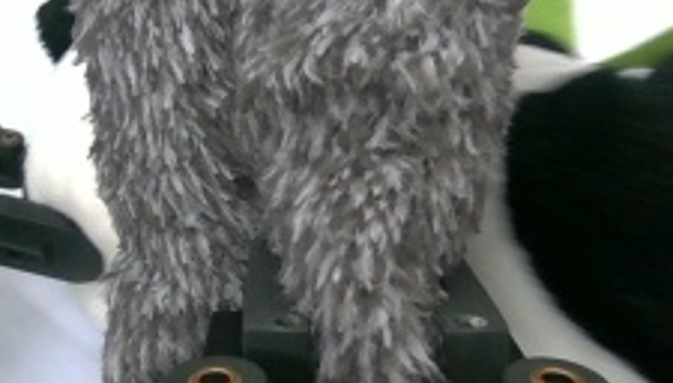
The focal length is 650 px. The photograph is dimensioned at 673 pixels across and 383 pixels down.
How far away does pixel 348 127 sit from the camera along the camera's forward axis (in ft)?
0.277

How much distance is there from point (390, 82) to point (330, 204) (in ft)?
0.055

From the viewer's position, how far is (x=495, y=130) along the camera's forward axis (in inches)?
3.44

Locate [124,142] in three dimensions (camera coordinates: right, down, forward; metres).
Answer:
(-0.034, -0.008, 0.104)

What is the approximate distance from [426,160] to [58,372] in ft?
0.838

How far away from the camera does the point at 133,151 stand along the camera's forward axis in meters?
0.103

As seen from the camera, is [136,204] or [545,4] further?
[545,4]

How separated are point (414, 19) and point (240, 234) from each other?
4.3 centimetres

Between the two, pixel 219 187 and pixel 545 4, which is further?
pixel 545 4

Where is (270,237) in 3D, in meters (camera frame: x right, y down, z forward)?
(-0.009, 0.007, 0.090)

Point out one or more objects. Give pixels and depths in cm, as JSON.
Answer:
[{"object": "grey fabric", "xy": [336, 181], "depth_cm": 8.4}]

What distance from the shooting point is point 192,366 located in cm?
7.3

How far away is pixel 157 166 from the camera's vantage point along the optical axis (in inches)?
3.98

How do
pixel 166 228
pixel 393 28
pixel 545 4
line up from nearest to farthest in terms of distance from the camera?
pixel 393 28 < pixel 166 228 < pixel 545 4

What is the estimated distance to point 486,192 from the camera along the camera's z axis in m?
0.088

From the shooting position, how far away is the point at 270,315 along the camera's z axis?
80 millimetres

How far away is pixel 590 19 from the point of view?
11.63 inches
